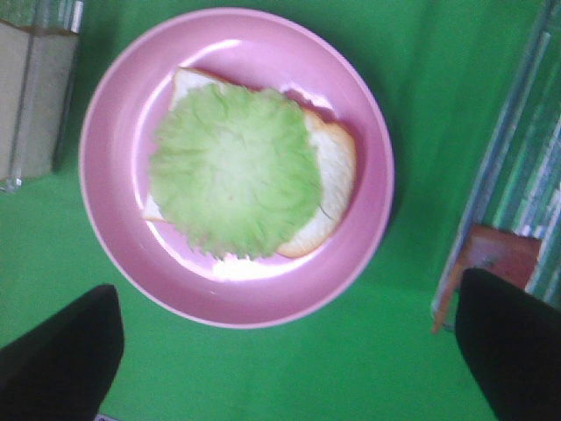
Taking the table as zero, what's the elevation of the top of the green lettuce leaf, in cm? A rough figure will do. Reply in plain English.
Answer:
It reaches 3cm.
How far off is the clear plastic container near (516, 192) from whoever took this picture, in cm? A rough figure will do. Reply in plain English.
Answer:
Maybe 27cm.
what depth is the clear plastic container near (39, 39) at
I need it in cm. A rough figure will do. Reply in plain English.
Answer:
Its depth is about 27cm.
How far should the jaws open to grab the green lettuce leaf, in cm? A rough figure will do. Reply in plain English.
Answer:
Looks like 11cm.
